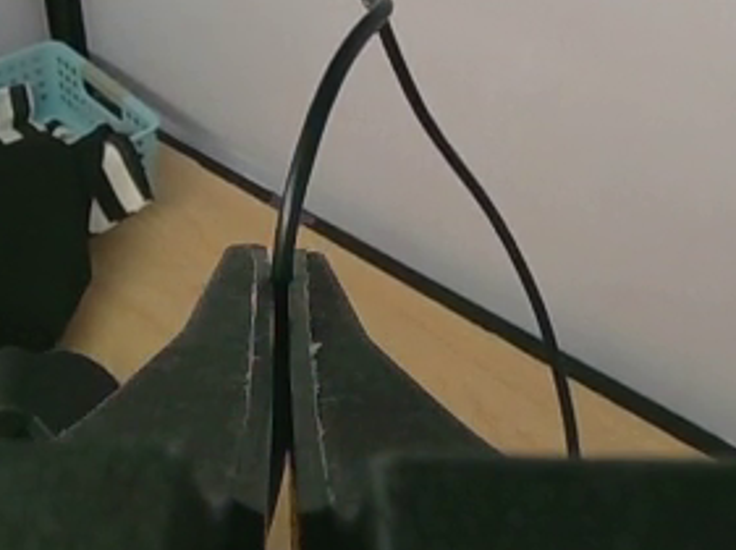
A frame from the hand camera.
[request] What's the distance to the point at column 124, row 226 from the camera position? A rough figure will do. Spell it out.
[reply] Thirty-nine inches.
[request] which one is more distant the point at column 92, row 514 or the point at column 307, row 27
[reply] The point at column 307, row 27.
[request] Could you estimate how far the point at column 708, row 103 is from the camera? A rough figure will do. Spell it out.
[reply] Twenty-seven inches.
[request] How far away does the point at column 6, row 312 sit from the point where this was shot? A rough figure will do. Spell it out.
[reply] Thirty-two inches.
